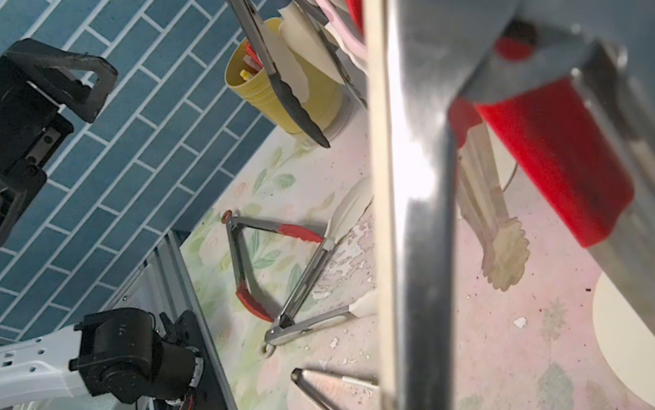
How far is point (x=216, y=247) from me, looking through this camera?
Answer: 0.80 m
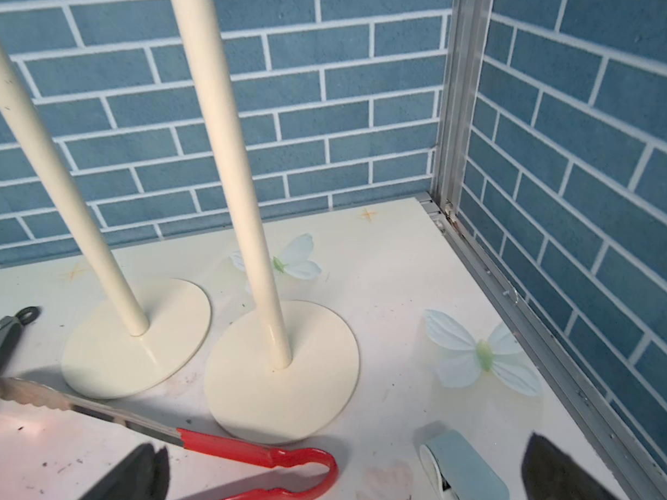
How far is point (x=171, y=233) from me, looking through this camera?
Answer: 0.54 m
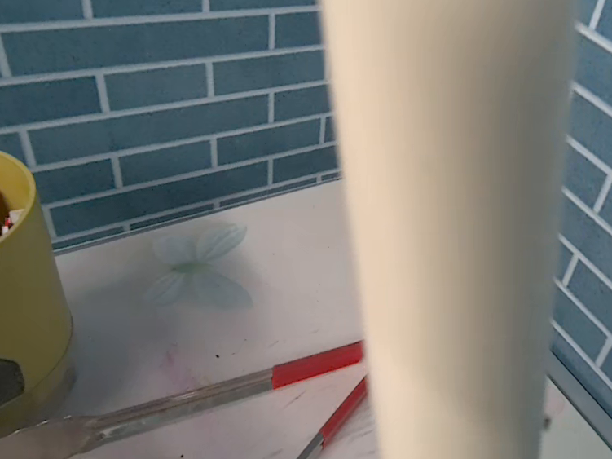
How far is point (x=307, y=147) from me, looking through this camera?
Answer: 0.68 m
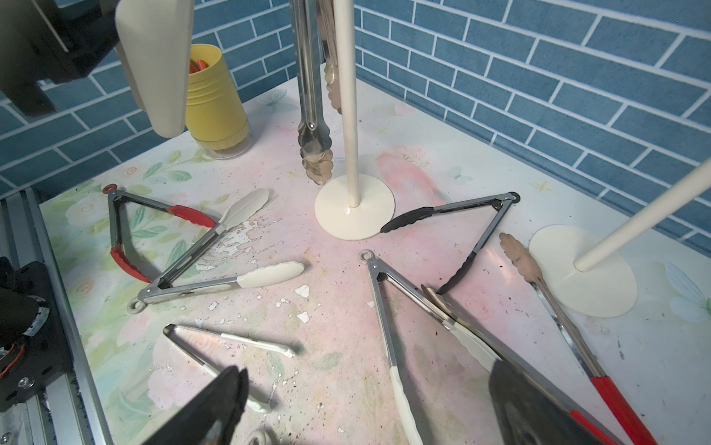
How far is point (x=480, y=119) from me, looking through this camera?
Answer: 0.55 m
